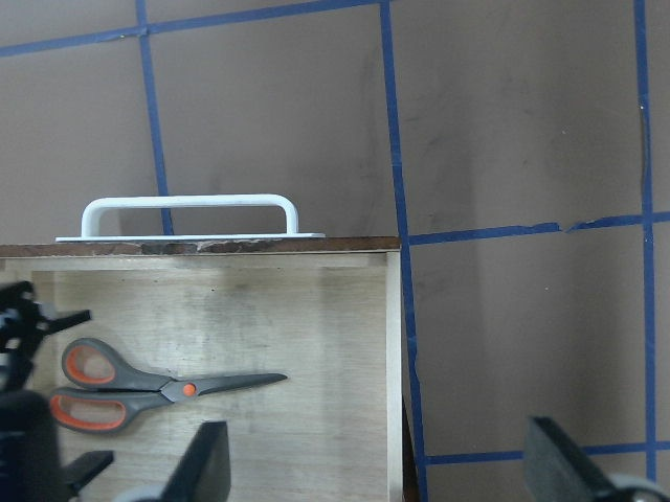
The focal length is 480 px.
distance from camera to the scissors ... 39 cm
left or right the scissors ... left
